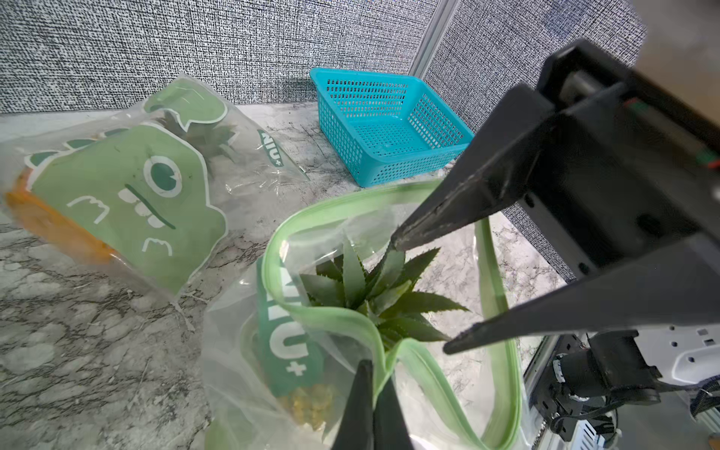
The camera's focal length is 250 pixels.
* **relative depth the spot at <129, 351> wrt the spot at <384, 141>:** -0.381 m
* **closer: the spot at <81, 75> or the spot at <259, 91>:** the spot at <81, 75>
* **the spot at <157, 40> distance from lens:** 0.420 m
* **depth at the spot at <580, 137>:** 0.092 m
